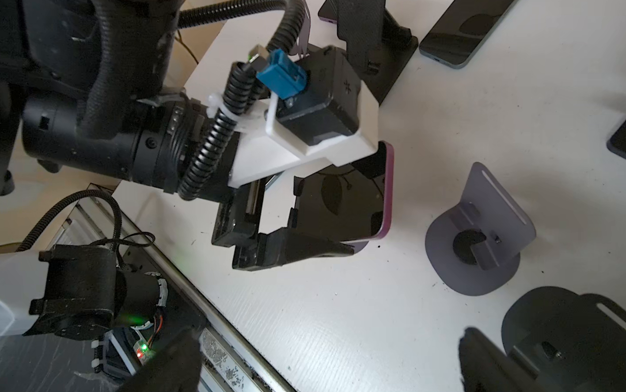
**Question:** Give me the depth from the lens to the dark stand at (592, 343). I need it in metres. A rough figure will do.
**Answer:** Around 0.18 m.

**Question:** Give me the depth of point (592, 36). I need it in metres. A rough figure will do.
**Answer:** Around 0.31 m.

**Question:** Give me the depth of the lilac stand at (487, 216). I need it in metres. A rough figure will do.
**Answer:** Around 0.23 m.

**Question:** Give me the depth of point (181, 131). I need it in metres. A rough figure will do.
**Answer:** Around 0.18 m.

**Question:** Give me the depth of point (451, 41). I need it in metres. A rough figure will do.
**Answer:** Around 0.37 m.

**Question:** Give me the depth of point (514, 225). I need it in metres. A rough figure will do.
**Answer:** Around 0.20 m.

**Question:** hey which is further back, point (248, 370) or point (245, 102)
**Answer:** Point (248, 370) is more distant.

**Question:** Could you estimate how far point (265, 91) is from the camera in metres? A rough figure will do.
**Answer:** I'd say 0.15 m.

